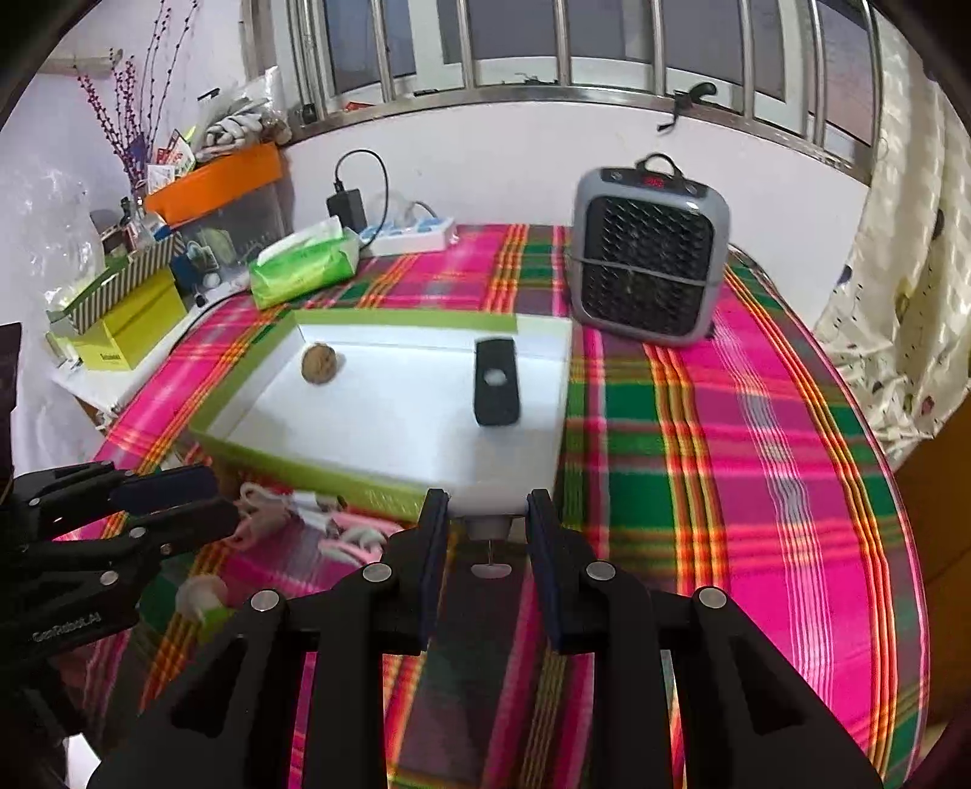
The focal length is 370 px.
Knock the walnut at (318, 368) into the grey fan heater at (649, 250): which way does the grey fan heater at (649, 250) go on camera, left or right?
right

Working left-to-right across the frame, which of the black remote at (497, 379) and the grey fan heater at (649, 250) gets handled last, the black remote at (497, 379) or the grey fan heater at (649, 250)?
the grey fan heater

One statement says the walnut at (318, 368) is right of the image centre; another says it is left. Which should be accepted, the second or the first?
the second

